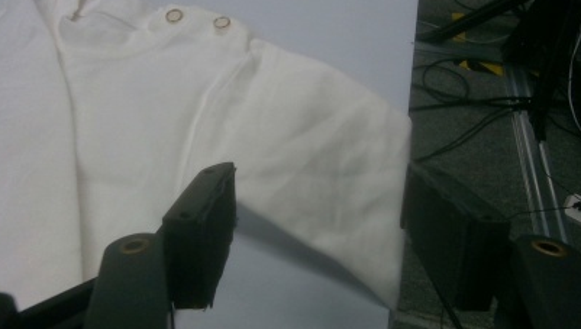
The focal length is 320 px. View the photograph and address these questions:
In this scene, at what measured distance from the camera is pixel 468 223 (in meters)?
0.069

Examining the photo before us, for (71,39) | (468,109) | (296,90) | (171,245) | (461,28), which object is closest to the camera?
(171,245)

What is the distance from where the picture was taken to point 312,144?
0.538 feet

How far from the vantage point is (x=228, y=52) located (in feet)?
0.688

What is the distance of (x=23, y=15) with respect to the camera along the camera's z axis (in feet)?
0.759

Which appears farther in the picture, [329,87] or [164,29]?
[164,29]

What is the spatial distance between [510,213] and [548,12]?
2.298 feet

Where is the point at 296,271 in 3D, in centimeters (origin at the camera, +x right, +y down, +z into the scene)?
(0.3, 5.0, 14.7)

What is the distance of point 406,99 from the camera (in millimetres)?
202

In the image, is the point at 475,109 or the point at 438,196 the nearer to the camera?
the point at 438,196

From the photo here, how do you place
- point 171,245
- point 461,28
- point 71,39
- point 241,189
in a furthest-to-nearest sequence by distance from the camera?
1. point 461,28
2. point 71,39
3. point 241,189
4. point 171,245

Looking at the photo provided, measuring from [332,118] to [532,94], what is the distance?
132.4 centimetres

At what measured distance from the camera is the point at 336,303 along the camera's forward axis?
140 mm

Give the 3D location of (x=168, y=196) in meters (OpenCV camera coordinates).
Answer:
(-0.062, 0.016, 0.160)

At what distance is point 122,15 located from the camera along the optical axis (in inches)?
9.05

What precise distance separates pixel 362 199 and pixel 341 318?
58mm

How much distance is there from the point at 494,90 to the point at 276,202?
132.8 cm

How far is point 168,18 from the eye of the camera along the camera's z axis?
0.750ft

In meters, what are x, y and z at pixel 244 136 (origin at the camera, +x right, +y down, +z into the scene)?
(-0.025, -0.015, 0.168)

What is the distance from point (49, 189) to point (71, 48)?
0.112 meters

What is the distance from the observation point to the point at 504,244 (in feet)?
0.224

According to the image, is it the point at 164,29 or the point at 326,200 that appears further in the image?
the point at 164,29

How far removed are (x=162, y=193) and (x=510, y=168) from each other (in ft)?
3.744
